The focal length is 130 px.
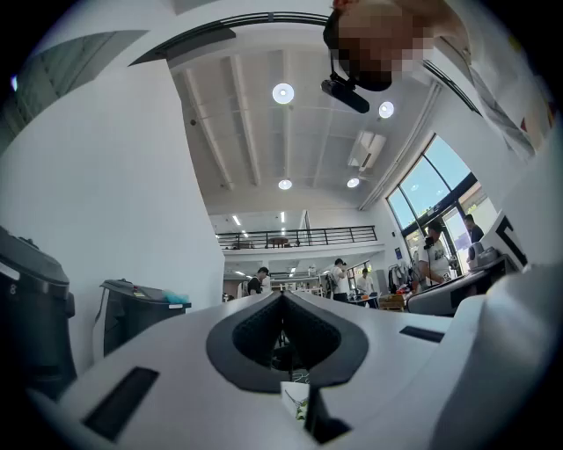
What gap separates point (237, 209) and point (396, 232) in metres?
7.02

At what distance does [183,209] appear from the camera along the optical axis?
5.874 ft

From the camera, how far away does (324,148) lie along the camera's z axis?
466.5 cm

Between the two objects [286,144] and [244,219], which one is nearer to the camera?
[286,144]

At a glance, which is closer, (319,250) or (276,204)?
(319,250)

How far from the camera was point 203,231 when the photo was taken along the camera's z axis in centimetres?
242.0

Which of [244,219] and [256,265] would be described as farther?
[244,219]

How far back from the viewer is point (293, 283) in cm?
479.9

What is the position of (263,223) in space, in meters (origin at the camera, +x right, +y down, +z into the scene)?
(-0.986, -0.168, 7.445)

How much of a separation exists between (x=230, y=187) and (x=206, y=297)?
5145 mm

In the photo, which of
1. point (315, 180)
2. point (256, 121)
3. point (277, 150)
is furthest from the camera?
point (315, 180)

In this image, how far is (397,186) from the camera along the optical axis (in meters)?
4.41

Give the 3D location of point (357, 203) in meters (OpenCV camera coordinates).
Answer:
(3.952, -1.201, 6.260)

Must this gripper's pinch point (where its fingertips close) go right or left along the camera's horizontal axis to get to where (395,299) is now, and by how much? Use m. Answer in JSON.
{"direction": "right", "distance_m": 3.447}

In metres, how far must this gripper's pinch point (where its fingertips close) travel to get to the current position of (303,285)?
5.13

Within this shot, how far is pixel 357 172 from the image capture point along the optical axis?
5394mm

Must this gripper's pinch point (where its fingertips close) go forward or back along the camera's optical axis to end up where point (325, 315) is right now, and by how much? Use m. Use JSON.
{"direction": "back", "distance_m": 0.049}

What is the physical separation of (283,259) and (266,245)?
1.01 meters

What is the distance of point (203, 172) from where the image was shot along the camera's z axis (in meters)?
5.17

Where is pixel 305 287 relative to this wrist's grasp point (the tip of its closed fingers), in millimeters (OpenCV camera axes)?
(918, 2244, 4569)

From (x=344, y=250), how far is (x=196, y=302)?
5.32 m

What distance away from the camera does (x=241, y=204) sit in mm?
6165

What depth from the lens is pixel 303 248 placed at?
527.8cm

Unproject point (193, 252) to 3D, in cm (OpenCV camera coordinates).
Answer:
(-148.3, 44.6, 201.7)

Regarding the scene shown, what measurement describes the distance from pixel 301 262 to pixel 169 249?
16.502 feet

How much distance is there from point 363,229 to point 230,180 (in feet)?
22.23

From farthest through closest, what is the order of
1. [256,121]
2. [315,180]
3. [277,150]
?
1. [315,180]
2. [277,150]
3. [256,121]
